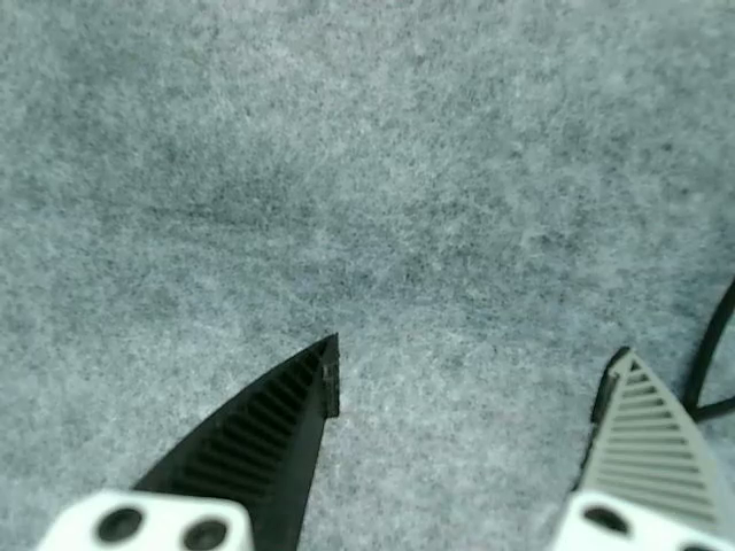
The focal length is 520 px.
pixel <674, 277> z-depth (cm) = 12.7
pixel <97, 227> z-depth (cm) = 13.8
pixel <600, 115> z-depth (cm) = 12.5
